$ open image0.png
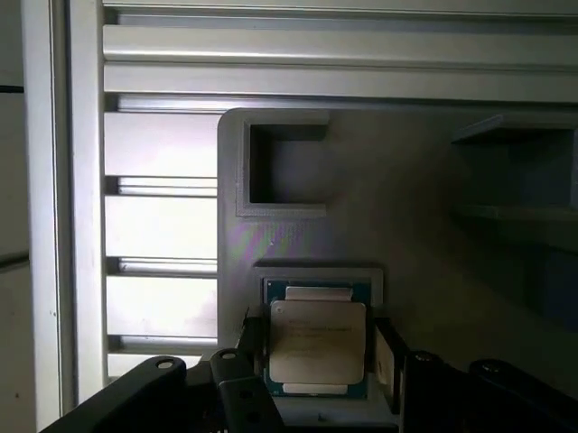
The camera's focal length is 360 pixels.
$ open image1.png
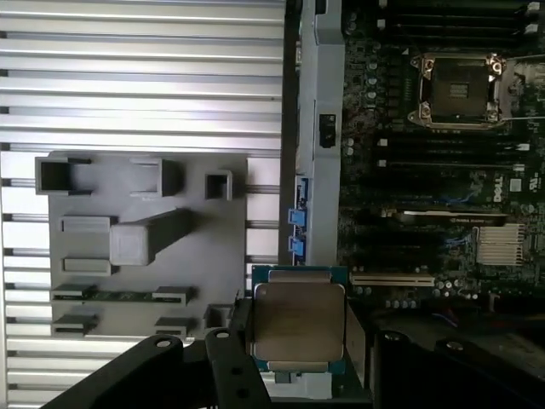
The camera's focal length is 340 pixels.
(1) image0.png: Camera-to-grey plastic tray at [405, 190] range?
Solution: 164 mm.
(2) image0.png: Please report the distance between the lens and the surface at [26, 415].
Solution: 1065 mm.
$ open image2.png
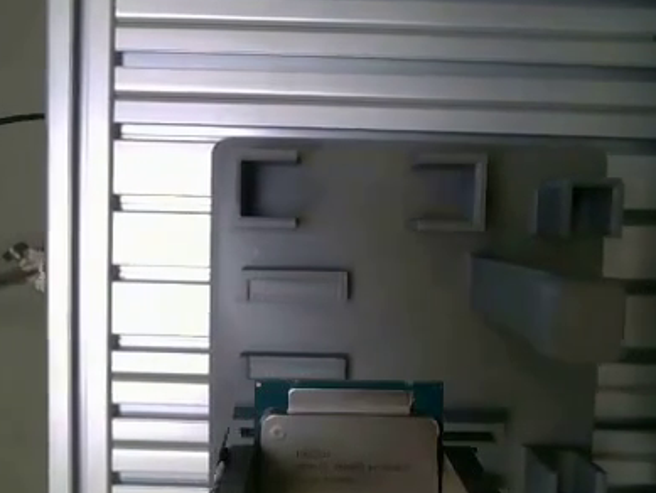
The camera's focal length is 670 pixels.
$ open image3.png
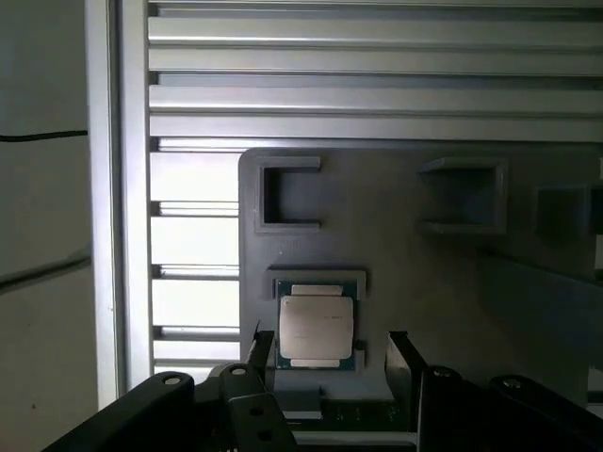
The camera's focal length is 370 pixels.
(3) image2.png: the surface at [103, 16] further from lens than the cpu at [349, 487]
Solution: Yes.
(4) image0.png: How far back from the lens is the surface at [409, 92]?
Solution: 168 mm.
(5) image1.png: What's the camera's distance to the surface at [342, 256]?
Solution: 359 mm.
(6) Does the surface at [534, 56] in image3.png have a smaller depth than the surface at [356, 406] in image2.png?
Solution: No.
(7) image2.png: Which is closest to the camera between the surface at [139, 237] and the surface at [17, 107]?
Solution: The surface at [139, 237].
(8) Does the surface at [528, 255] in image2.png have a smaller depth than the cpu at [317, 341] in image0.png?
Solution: No.
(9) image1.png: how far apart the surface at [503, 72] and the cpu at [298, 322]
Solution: 348 mm.
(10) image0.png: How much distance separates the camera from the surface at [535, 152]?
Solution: 146 mm.
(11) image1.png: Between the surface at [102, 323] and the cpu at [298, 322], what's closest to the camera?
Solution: The cpu at [298, 322].
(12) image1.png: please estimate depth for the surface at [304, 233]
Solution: 233 mm.
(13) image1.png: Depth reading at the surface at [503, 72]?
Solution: 341 mm.
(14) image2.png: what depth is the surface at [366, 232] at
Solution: 369 mm.
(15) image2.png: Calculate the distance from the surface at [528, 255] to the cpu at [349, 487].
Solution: 247 mm.
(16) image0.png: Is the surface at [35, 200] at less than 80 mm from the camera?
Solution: No.
